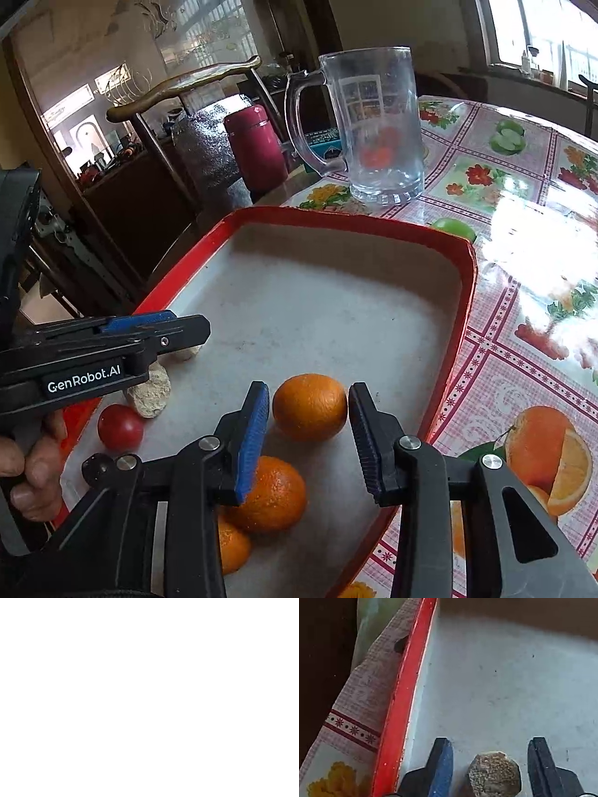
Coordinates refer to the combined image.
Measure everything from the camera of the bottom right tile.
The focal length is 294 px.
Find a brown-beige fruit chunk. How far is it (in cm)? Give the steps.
Pixel: (494, 778)
Edge pixels: (469, 783), (520, 774)
Size in the image = sqrt((520 - 469)^2 + (783 - 774)^2) = 52 px
Actual size: about 2.1 cm
Depth = focal length * actual size / size in the image = 294 * 2.1 / 52 = 11.9 cm
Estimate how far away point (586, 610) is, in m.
0.189
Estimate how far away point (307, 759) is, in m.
0.121
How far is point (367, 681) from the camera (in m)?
0.146
